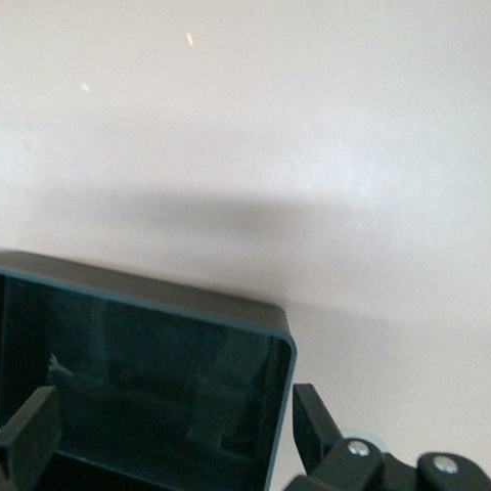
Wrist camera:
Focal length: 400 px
Query: how far sideways is the box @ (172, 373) from the tool tip
(Unit: cm) Digits only. Positive means right.
Result: -1.9
Query: Along the approach vector, what's the offset from the TCP to the box? (Unit: cm) Digits only.
Result: 23.3
